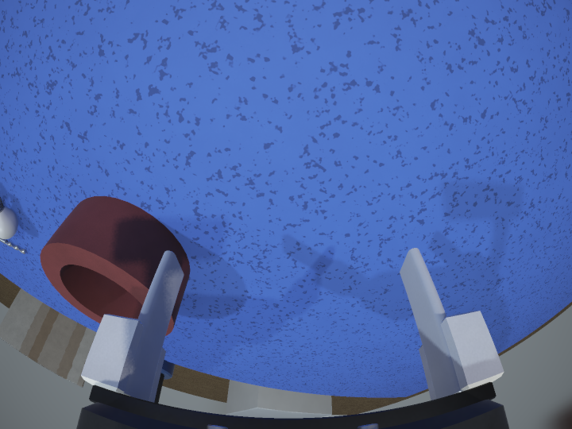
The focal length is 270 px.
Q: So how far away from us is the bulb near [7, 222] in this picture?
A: 15.2cm
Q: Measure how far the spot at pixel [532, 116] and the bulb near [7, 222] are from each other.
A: 42.5cm
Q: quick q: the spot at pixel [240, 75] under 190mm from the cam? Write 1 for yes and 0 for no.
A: 1
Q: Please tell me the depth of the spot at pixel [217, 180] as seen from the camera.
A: 14.7cm
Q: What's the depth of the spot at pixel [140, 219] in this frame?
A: 15.6cm
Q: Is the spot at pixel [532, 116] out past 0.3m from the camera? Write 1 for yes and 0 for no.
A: 0
